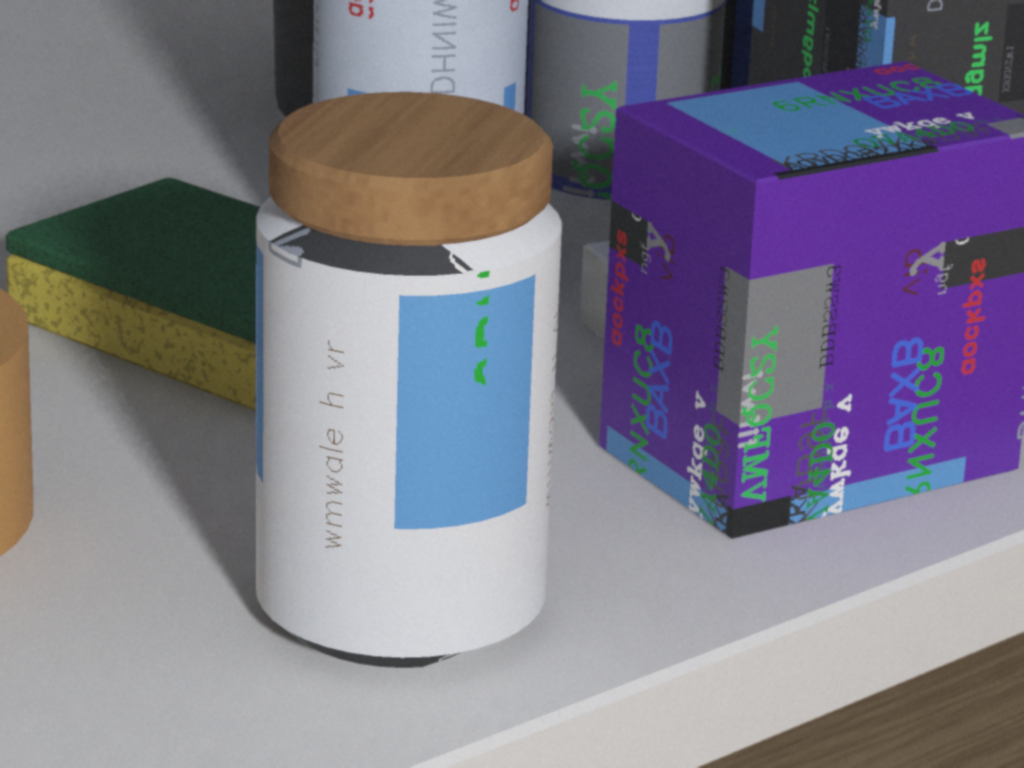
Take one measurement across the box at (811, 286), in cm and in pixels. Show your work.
Real size ≈ 11.4 cm
Edge pixels: (811, 76), (811, 519)
Size in pixels = 519 − 76 = 443 px
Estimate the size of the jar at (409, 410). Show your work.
Real size ≈ 12.8 cm
Edge pixels: (409, 92), (409, 667)
Size in pixels = 667 − 92 = 575 px
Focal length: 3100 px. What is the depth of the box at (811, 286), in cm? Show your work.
Depth = focal length × real size / size in pixels = 3100 × 11.4 / 443 = 79.8 cm
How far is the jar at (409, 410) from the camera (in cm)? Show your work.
Depth = focal length × real size / size in pixels = 3100 × 12.8 / 575 = 69.0 cm
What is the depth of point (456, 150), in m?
0.660
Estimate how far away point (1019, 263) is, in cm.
77.2
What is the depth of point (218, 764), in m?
0.650
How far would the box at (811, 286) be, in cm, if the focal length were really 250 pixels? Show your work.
Depth = focal length × real size / size in pixels = 250 × 11.4 / 443 = 6.4 cm
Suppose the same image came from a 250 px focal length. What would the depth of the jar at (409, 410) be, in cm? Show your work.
Depth = focal length × real size / size in pixels = 250 × 12.8 / 575 = 5.6 cm
